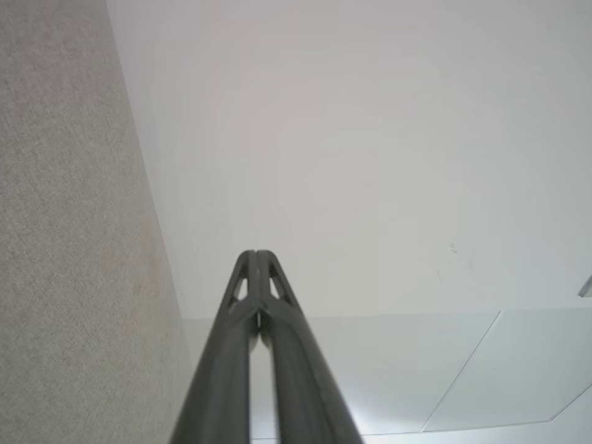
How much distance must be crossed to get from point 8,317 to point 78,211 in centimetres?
8.8

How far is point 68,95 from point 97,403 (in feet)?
0.800

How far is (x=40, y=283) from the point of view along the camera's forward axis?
17.0 cm

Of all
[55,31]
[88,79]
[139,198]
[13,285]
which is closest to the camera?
[13,285]

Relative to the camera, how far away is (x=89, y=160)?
22.5 cm

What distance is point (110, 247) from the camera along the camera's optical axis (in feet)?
0.827

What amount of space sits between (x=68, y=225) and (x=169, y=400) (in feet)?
1.061

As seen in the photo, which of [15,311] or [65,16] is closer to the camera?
[15,311]

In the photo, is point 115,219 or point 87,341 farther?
point 115,219

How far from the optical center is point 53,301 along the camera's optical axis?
18.2 centimetres

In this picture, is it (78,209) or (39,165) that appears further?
(78,209)

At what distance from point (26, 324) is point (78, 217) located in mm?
81

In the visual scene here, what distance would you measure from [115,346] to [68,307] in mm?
79

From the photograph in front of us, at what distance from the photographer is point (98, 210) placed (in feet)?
0.773

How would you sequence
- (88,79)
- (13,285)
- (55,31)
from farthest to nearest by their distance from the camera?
(88,79) > (55,31) > (13,285)

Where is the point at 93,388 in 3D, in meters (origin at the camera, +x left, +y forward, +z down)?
(0.160, 0.222, 0.133)

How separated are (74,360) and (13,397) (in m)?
0.052

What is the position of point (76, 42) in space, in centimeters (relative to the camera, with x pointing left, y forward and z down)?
(17.1, 21.0, -14.2)

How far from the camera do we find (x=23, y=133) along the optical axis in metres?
0.157

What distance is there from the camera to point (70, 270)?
0.199 metres

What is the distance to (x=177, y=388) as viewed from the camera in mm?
445

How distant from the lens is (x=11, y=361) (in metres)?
0.149

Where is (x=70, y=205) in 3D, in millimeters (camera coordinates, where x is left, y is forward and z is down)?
(163, 199, -12)
